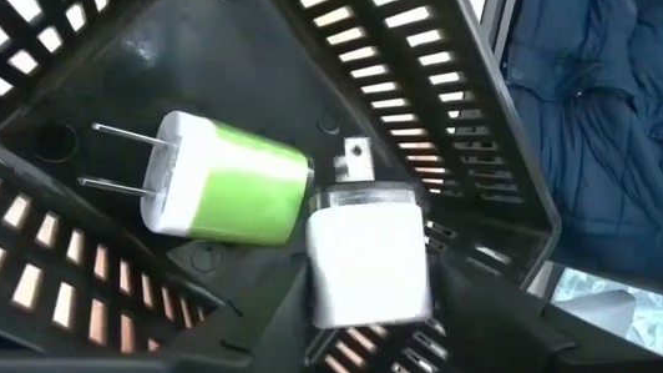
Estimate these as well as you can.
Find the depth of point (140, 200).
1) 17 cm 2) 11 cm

2

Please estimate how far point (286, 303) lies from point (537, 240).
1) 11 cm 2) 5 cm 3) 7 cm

1

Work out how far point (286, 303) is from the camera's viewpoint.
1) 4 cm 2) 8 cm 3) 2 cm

2

